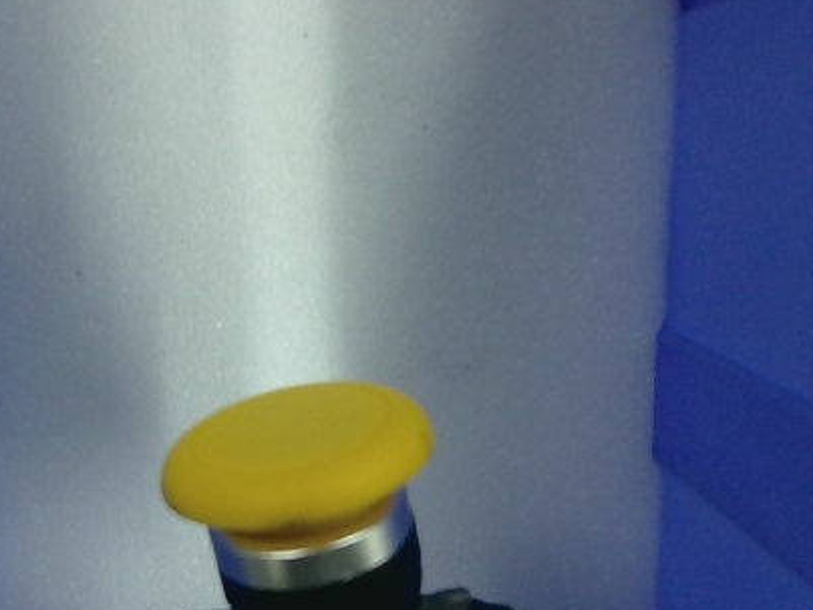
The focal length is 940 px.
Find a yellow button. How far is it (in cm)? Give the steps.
Location: (300, 460)
Edges: (166, 495), (434, 441)
Size in the image = sqrt((434 - 166)^2 + (495 - 441)^2) = 273 px
Actual size ≈ 4.1 cm
Distance = focal length * actual size / size in the image = 940 * 4.1 / 273 = 14.1 cm
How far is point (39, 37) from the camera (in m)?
0.20
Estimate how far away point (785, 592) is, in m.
0.18
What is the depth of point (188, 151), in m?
0.20
